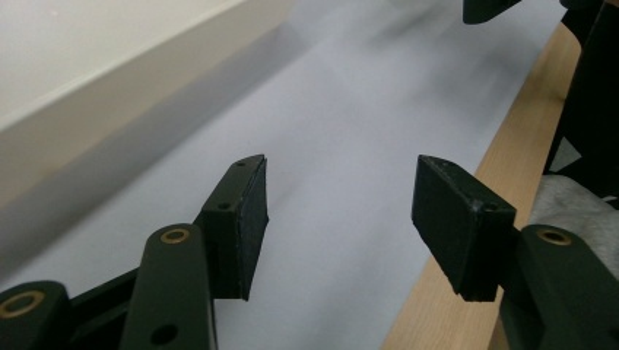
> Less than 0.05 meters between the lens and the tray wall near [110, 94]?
No
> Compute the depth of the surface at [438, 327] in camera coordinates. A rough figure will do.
Around 0.17 meters
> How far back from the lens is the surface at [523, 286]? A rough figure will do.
Around 0.07 meters
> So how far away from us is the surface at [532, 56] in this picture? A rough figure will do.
Around 0.31 meters
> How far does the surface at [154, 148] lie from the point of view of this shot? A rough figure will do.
Around 0.14 meters
